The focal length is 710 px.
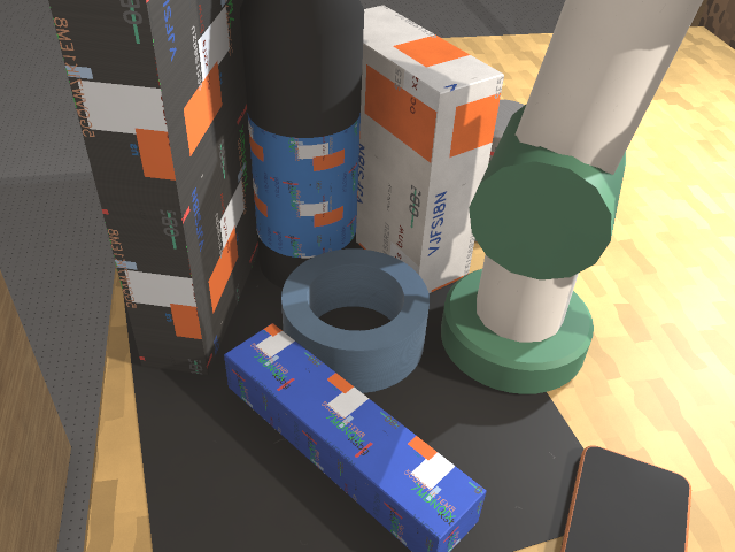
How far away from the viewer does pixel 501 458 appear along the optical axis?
1.655 ft

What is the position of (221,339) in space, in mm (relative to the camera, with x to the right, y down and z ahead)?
(-119, 52, 574)

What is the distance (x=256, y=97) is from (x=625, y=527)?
0.386m

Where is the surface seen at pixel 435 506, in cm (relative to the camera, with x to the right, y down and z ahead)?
(4.1, 14.0, 43.1)

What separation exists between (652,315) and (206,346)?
381 mm

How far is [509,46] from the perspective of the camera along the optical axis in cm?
103.4

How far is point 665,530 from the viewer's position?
1.506 feet

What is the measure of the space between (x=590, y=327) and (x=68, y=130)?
92.39 inches

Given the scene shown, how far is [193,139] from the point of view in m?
0.452

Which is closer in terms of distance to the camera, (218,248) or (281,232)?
(218,248)

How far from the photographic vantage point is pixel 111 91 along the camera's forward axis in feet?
1.297

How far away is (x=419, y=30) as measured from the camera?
573 millimetres

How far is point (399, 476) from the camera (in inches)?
17.55

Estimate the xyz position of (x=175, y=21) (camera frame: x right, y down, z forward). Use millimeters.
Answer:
(-108, -143, 399)

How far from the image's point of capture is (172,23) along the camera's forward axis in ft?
1.298

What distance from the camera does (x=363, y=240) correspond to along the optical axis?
66.6cm

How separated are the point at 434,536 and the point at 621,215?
0.440 metres

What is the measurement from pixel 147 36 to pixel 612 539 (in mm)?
407

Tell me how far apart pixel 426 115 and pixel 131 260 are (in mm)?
231
